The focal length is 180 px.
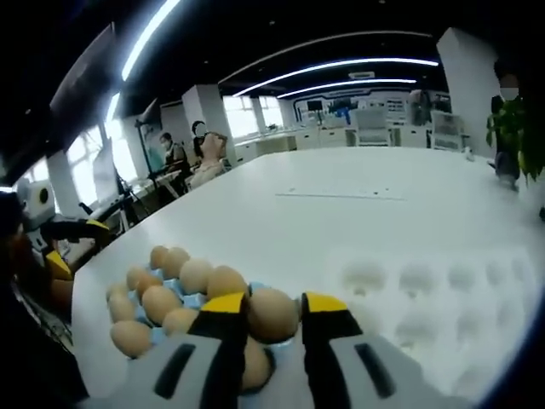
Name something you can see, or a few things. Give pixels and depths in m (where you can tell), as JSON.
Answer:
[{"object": "white tray", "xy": [443, 307]}, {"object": "blue egg tray", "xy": [197, 298], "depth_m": 0.140}]

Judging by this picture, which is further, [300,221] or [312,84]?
[312,84]

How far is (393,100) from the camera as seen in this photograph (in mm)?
4739

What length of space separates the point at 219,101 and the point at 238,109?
145.0 cm

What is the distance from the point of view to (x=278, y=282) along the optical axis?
193 mm

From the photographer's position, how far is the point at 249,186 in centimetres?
55.9

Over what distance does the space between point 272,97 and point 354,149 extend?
6.59 meters

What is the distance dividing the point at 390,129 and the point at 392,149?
1755 mm

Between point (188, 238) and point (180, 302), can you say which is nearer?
point (180, 302)

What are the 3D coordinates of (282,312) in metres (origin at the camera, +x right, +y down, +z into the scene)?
(0.005, 0.067, 0.104)

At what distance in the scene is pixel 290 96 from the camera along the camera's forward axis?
6.05 m

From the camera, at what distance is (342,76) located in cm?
460.4

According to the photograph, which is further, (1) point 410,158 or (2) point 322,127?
(2) point 322,127

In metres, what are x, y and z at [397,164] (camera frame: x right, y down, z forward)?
(0.396, -0.151, 0.466)

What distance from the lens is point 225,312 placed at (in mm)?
77

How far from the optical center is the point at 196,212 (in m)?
0.46

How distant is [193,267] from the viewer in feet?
0.54

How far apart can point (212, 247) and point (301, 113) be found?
697.7cm
